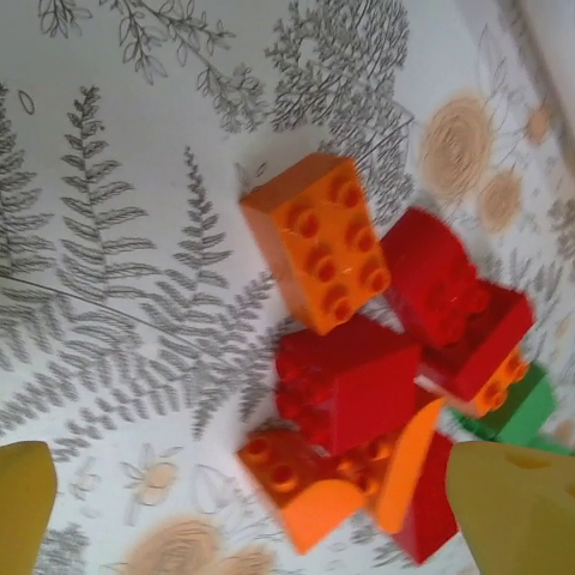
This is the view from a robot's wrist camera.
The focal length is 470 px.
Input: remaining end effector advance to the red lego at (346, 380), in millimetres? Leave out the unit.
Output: 50
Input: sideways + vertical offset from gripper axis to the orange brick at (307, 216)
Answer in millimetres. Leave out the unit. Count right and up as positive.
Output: [+12, +32]
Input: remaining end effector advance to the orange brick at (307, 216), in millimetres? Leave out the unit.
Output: 59
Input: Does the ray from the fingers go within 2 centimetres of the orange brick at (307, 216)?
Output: no
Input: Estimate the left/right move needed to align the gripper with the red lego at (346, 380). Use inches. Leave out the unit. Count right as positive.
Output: +1.0
